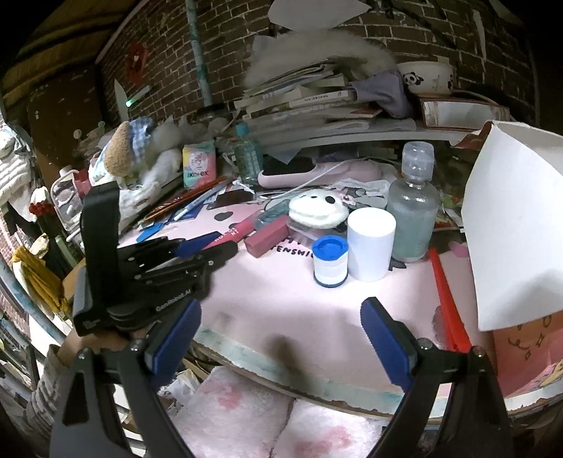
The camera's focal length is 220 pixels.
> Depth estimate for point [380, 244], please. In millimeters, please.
148
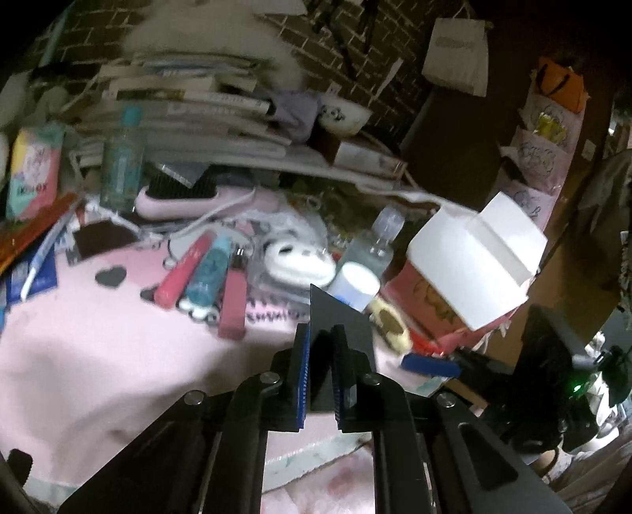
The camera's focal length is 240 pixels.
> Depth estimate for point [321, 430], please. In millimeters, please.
139
